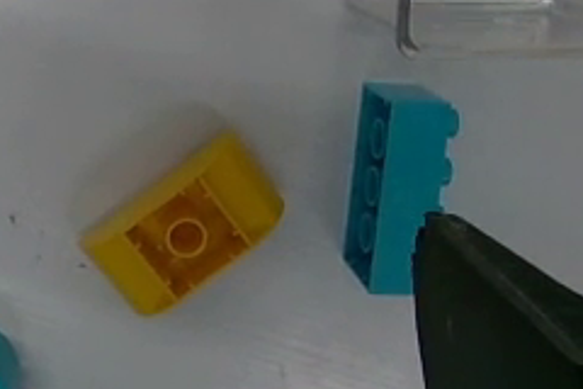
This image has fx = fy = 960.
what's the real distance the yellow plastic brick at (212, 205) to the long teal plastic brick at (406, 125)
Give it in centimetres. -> About 6.5cm.
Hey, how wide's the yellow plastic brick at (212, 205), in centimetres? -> About 3.4cm.
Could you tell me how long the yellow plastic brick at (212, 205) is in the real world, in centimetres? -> About 5.9cm.
